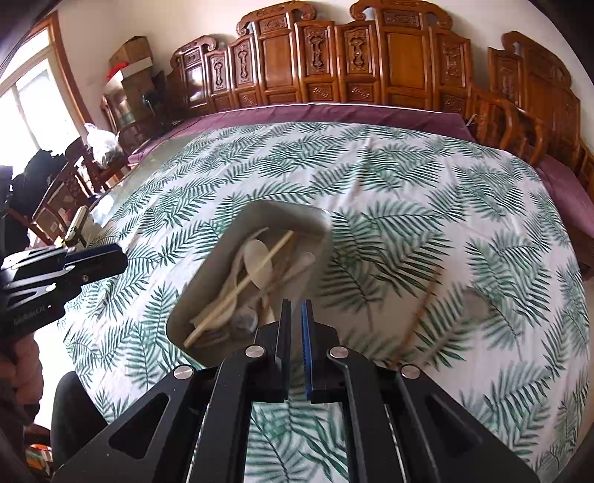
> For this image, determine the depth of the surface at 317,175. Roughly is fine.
~40 cm
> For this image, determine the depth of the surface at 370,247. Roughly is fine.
~28 cm
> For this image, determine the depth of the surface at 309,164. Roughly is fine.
~42 cm
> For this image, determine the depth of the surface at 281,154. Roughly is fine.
~47 cm
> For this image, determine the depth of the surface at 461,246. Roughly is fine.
~25 cm
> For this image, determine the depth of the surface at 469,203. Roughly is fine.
~30 cm
